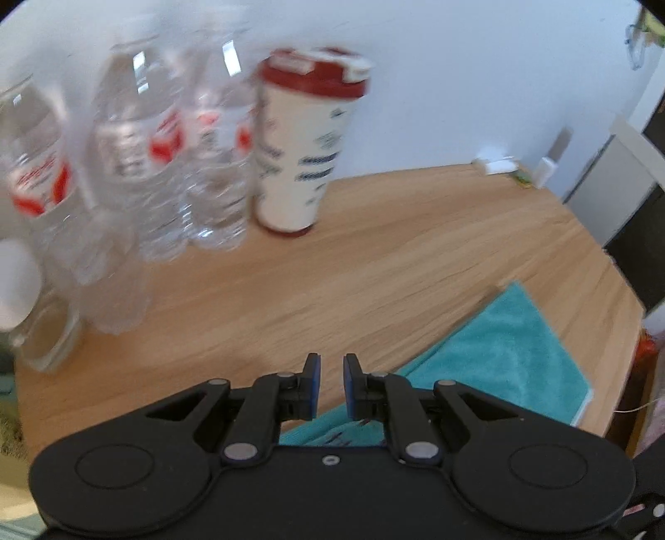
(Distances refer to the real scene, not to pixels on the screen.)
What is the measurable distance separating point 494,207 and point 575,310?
0.223 meters

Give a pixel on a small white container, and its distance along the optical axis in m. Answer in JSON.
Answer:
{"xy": [549, 170], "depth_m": 0.547}

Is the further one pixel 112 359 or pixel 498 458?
pixel 112 359

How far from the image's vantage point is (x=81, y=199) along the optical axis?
0.193 metres

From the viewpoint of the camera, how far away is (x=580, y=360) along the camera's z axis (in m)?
0.318

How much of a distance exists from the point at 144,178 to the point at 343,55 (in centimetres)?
19.0

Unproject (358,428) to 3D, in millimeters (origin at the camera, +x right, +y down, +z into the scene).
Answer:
(18, 119, 224)

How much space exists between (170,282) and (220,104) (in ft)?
0.581

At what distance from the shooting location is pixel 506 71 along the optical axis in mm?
364

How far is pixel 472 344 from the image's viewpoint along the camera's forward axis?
0.961ft

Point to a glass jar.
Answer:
(45, 332)

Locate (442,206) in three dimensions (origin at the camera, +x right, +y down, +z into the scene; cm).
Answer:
(16.2, -10.7, 44.2)

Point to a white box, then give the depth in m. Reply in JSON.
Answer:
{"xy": [494, 164], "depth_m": 0.560}

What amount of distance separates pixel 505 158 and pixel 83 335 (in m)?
0.803

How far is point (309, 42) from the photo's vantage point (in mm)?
215

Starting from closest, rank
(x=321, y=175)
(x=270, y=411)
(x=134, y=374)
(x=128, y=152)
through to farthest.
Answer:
(x=270, y=411) < (x=128, y=152) < (x=134, y=374) < (x=321, y=175)

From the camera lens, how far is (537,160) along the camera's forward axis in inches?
27.61

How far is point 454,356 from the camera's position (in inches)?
11.09

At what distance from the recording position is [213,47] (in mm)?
173

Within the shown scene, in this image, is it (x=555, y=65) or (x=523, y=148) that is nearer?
(x=555, y=65)
